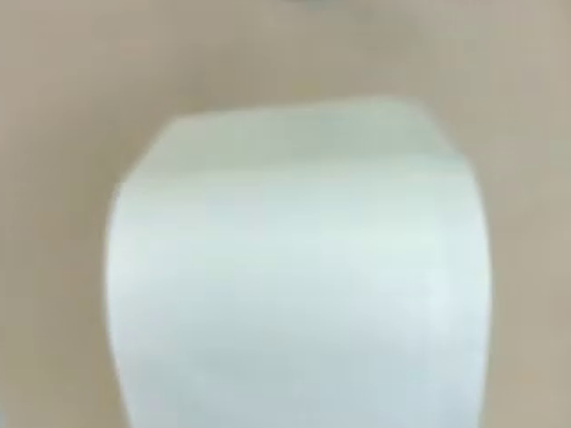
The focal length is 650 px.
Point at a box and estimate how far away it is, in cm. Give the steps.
Position in the image: (299, 330)
Edges: (122, 394), (485, 377)
Apparent span = √((485 − 122)² + (394 − 377)²) = 363 px
Physical span ≈ 5.0 cm
Depth = focal length × physical span / apparent span = 650 × 5.0 / 363 = 9.0 cm
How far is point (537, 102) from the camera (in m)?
0.351
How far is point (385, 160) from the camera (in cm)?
8.9
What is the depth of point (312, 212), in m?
0.084
